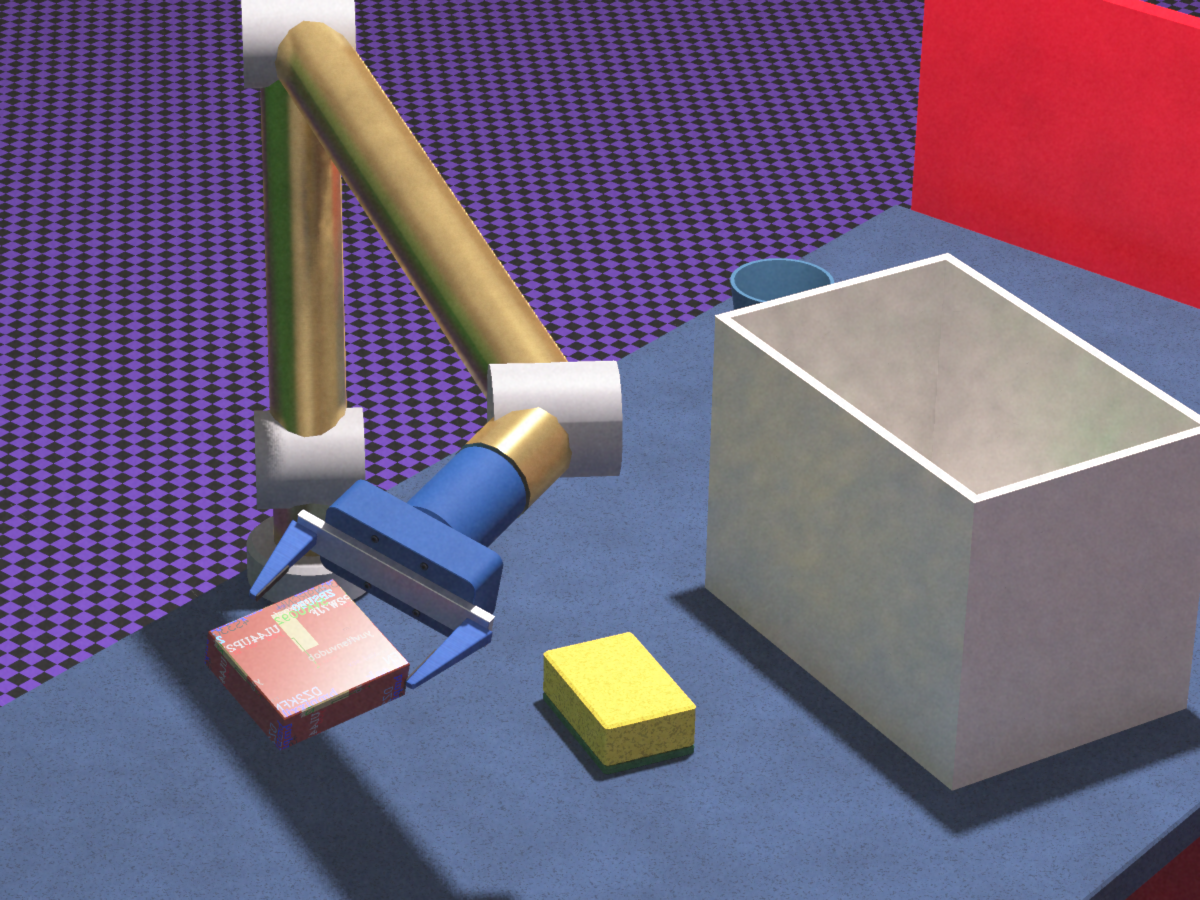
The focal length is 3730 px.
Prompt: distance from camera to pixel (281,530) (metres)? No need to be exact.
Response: roughly 2.6 m

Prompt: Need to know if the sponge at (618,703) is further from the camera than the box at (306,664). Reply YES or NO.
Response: YES

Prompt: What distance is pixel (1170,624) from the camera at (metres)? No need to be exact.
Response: roughly 2.5 m

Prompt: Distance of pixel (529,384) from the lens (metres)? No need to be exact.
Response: roughly 2.2 m

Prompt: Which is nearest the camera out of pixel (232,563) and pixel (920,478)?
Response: pixel (920,478)

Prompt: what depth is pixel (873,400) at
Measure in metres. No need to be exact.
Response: roughly 2.7 m

